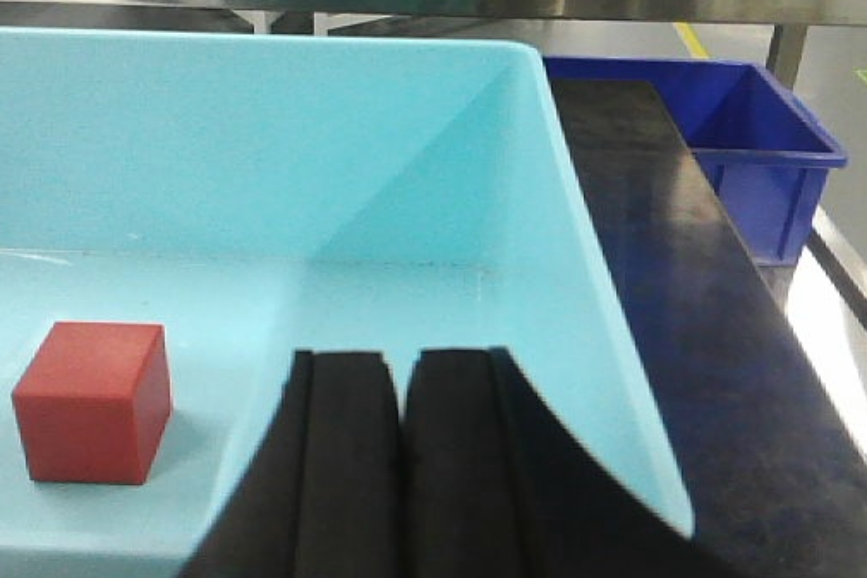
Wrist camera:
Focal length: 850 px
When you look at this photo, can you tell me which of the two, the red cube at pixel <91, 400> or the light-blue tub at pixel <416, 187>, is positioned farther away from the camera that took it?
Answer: For the red cube at pixel <91, 400> versus the light-blue tub at pixel <416, 187>, the deeper object is the light-blue tub.
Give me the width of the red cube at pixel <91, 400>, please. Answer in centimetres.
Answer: A gripper closing on the red cube at pixel <91, 400> needs an opening of about 5.0cm.
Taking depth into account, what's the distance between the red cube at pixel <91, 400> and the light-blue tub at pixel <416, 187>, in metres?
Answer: The direct distance between the red cube at pixel <91, 400> and the light-blue tub at pixel <416, 187> works out to 0.161m.
